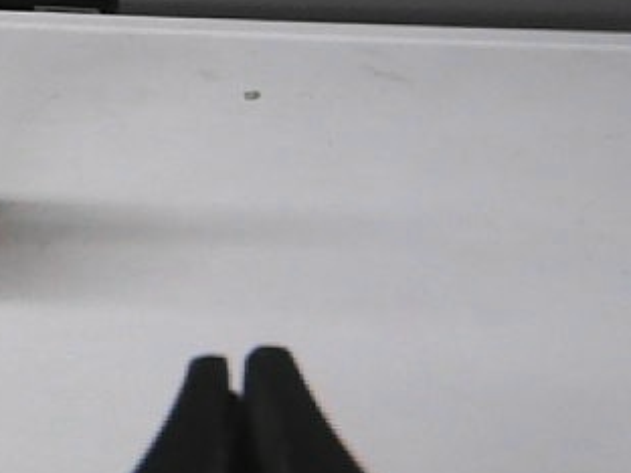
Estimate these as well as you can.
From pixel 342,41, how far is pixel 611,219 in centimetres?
Looks like 19.5 centimetres.
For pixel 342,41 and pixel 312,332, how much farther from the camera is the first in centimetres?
Estimated 19.6 centimetres.
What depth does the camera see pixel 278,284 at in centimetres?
38.2 centimetres from the camera.
